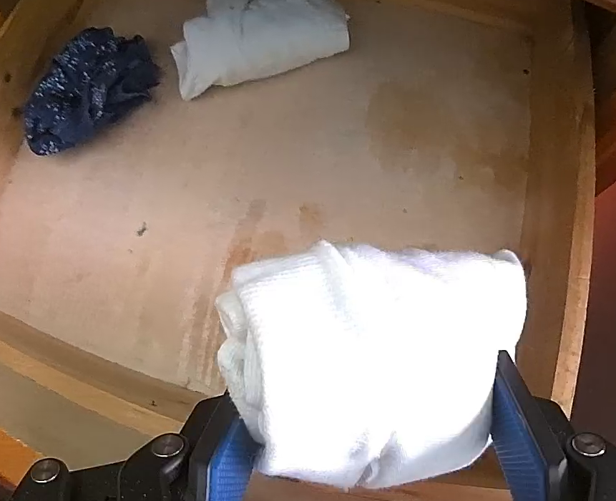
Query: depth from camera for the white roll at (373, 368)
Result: About 8.6cm.
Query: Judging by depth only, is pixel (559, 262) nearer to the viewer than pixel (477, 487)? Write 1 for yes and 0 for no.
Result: 0
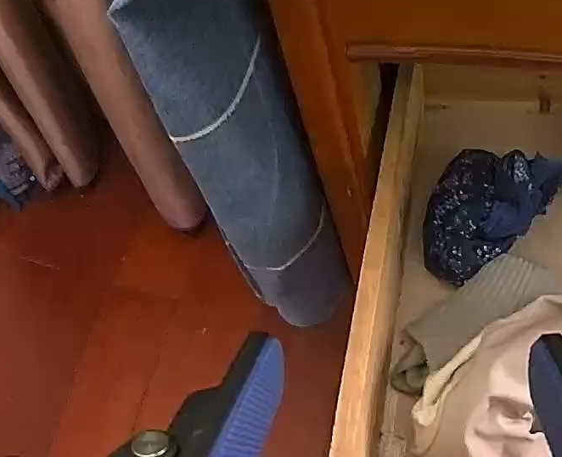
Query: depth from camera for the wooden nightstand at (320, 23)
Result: About 22.6cm.
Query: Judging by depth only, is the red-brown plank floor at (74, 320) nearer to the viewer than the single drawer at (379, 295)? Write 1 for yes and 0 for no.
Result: 0
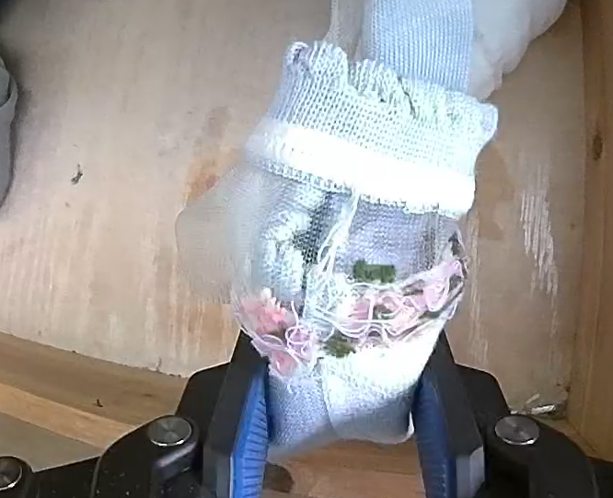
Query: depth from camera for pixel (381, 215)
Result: About 9.2cm.
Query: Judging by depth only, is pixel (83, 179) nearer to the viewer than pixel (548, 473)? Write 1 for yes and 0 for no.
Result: 0
